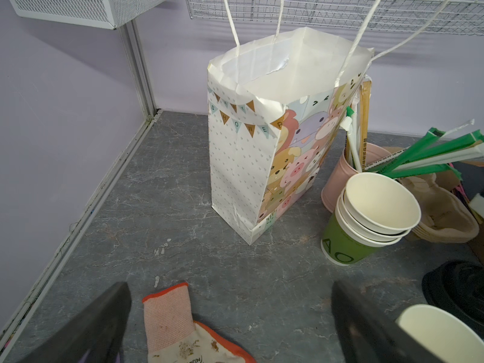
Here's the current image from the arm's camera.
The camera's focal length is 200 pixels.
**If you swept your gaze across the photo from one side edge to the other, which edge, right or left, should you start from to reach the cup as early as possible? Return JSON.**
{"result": "right"}

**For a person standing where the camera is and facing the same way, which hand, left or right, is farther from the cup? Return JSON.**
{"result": "left"}

